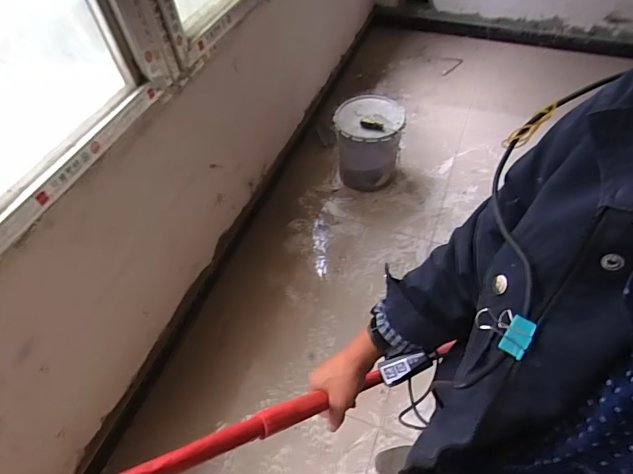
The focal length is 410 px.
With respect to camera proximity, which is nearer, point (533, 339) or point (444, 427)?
point (533, 339)

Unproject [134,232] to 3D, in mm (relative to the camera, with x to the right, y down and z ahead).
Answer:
(-549, -14, 1237)

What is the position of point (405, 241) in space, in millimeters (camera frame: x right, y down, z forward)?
(376, 17, 1729)

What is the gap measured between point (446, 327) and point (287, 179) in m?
1.470

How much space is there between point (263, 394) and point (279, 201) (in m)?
0.820

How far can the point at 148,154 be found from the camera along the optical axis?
46.12 inches

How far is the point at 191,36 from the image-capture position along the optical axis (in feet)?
3.936

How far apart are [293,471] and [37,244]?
94.4 cm

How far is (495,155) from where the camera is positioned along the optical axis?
2018 millimetres

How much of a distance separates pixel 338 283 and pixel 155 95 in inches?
36.51

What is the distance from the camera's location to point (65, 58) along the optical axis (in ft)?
3.014

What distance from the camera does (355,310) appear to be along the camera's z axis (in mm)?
1526

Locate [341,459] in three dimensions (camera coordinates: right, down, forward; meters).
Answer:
(0.078, 0.682, 1.259)

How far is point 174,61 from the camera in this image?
1.139 meters

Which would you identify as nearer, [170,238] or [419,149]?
[170,238]

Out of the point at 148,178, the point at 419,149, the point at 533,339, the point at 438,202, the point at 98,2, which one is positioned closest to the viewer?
the point at 533,339

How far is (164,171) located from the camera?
4.150 feet

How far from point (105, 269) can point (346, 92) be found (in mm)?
1727

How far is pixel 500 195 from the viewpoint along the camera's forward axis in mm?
348

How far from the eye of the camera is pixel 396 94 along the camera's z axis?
91.39 inches

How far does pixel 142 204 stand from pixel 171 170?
0.455 feet

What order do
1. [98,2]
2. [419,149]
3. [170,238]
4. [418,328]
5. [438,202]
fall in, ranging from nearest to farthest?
[418,328]
[98,2]
[170,238]
[438,202]
[419,149]

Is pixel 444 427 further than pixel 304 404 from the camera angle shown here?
No
